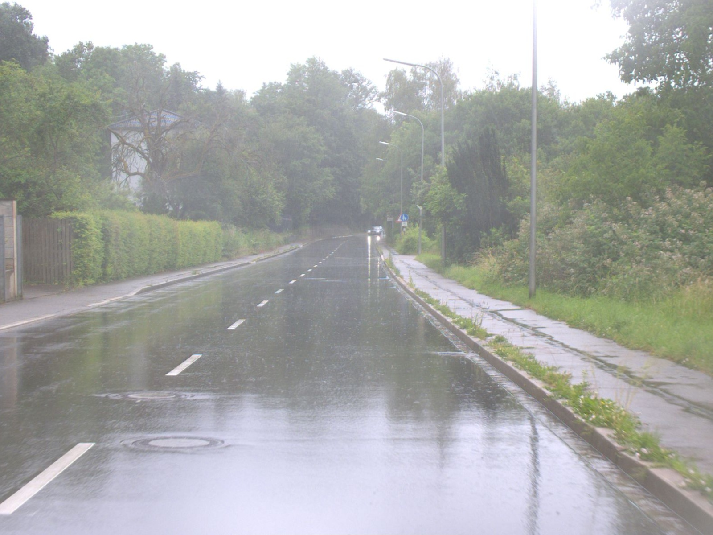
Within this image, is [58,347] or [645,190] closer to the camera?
[645,190]

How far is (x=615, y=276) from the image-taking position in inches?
1226

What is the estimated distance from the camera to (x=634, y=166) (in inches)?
1312

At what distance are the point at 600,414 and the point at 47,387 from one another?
114ft

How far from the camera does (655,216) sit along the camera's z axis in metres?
31.0

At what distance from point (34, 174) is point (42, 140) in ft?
6.35

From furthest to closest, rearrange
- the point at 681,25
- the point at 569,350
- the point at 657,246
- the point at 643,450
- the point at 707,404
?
the point at 681,25 → the point at 657,246 → the point at 569,350 → the point at 707,404 → the point at 643,450

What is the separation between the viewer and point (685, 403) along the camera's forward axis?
43.1 ft

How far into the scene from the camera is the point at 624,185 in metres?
32.3

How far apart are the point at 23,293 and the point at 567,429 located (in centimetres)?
2569

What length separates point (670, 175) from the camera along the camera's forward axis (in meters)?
32.3

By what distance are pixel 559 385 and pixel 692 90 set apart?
75.3ft

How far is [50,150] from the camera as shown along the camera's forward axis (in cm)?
4702

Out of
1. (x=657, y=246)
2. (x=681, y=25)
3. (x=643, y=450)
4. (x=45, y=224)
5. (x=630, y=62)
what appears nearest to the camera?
(x=643, y=450)

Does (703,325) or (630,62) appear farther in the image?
(630,62)

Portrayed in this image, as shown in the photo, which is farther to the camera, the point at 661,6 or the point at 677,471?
the point at 661,6

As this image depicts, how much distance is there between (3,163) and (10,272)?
10.3 meters

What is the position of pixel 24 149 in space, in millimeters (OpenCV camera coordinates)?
(-10226, -3614, 46889)

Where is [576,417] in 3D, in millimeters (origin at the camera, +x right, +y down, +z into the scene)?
(1843, 1251, 12799)

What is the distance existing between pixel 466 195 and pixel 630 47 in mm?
20184

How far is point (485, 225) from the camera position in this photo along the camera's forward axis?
58.8 meters

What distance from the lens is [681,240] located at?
30.6 m

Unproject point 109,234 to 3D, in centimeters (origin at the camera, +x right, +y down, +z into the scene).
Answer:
(-734, -97, 4535)
